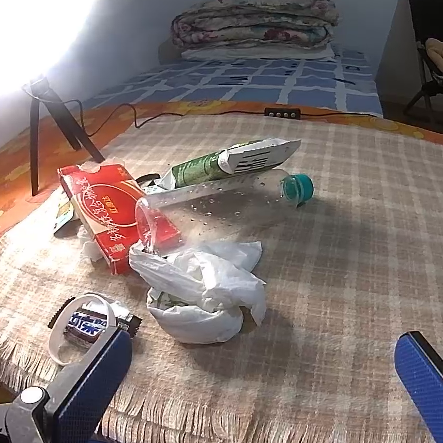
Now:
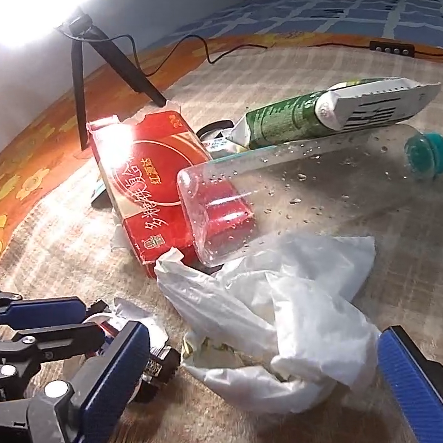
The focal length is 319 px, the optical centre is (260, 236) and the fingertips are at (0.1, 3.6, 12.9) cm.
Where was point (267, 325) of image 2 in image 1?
[197, 281]
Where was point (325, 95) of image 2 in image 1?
[223, 152]
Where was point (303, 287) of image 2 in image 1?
[216, 257]
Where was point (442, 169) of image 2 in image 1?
[307, 198]
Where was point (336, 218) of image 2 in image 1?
[234, 232]
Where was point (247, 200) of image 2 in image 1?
[175, 224]
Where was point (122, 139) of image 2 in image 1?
[86, 182]
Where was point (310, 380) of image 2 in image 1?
[226, 307]
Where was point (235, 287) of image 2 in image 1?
[177, 263]
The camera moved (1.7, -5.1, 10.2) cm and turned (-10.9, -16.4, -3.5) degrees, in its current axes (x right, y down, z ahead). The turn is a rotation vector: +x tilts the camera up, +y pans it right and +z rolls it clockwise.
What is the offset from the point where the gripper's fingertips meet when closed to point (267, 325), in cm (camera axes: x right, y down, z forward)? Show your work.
Match in image 1: (197, 281)
Lens distortion: small
Corrected for the turn = (197, 281) rotated by (10.9, 16.4, 3.5) degrees = (289, 218)
Parallax in y = 218 - 325 = -107 px
Pixels from centre = 218 - 236 = -18 px
Depth = (focal length * move down - pixels from centre * move ahead) / parallax = (319 * (-5.1) - (-18) * 10.2) / (-107) = (-1626.9 - (-183.6)) / (-107) = -1443.3 / (-107) = 13.5 cm
Right of the camera = (x - centre x) * depth / focal length = (267 - 260) * 13.5 / 319 = 0.3 cm
Down from the camera = (y - centre y) * depth / focal length = (325 - 236) * 13.5 / 319 = 3.8 cm
From the fingertips = (right, down, depth) - fingertips = (0.3, 3.8, 13.5) - (0.1, 3.6, 12.9) = (0.2, 0.2, 0.6) cm
Would closing now pinch that exact spot? maybe
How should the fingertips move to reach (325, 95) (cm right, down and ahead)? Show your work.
Match in image 1: (223, 152)
Lens distortion: too large to triangulate
Depth ≈ 14.4 cm
Right of the camera ≈ 3.2 cm
Down from the camera ≈ -7.0 cm
From the fingertips = (right, down, depth) - fingertips = (3.2, -7.0, 14.4) - (0.1, 3.6, 12.9) = (3.1, -10.6, 1.5) cm
Would closing now pinch that exact spot? no
